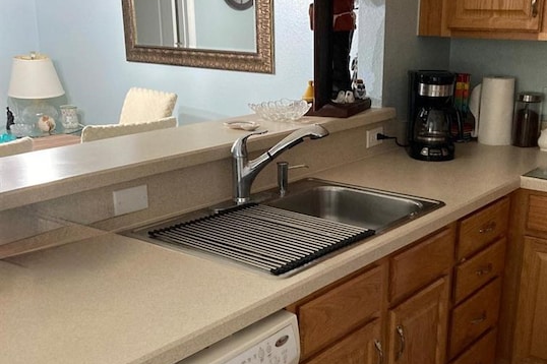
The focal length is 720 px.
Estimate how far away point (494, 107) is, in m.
3.10
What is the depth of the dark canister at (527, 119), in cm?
307.4
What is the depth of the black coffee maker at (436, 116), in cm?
280.1
